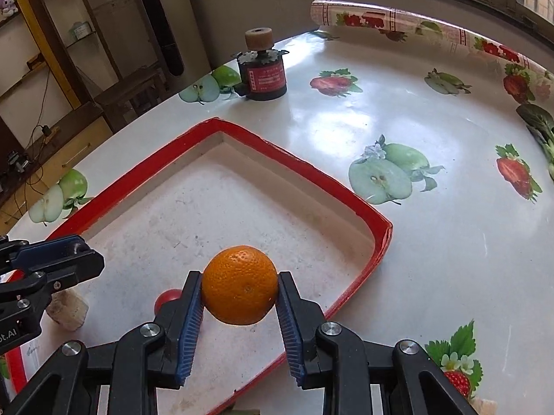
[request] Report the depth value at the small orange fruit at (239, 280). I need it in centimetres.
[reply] Around 10.5 centimetres.
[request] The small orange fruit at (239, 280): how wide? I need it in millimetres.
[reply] Around 32 millimetres.
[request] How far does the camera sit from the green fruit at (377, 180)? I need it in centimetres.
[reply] Around 21.0 centimetres.
